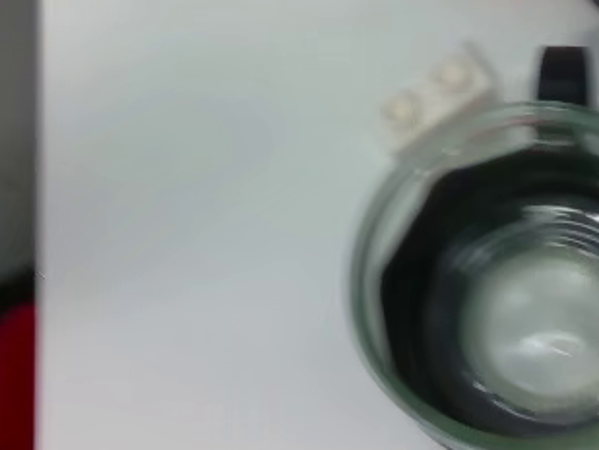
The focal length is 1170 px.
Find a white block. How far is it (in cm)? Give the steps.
Position in the image: (458, 86)
Edges: (383, 127), (488, 68)
Size in pixels = √((488 - 383)² + (127 - 68)²) = 120 px
Real size ≈ 3.2 cm
Depth = focal length × real size / size in pixels = 1170 × 3.2 / 120 = 31.2 cm
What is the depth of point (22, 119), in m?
0.945
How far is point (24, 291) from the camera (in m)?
1.166
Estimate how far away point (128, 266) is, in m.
0.325
